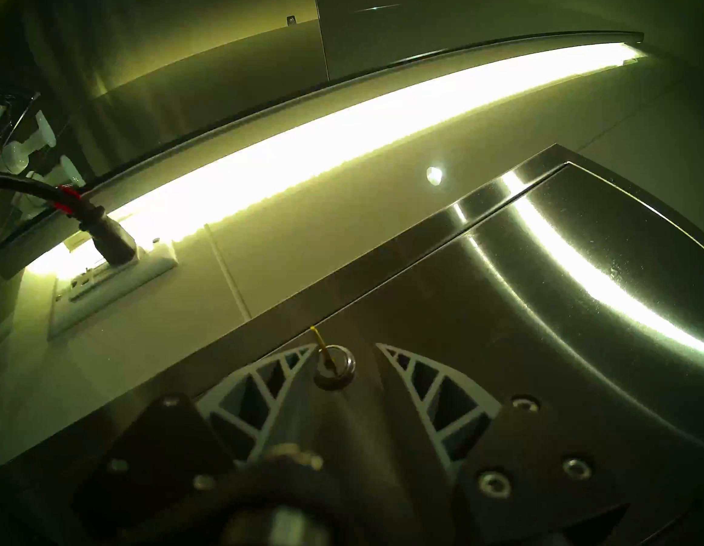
is pixel <329, 217> behind the tiny key at <328, 361> depth-wise
True or false?
Answer: true
Which is farther away in this picture, pixel <158, 6> or pixel <484, 302>?
Answer: pixel <158, 6>
Tell me if pixel <87, 184> is beyond 30 cm from the camera. True or false?
Answer: false
How far away from the viewer does pixel <517, 180> sit? Round it.
Answer: 22 cm
In three-dimensional space, how far apart are pixel <87, 184> and pixel <517, 180>? Round it.
Answer: 34 cm
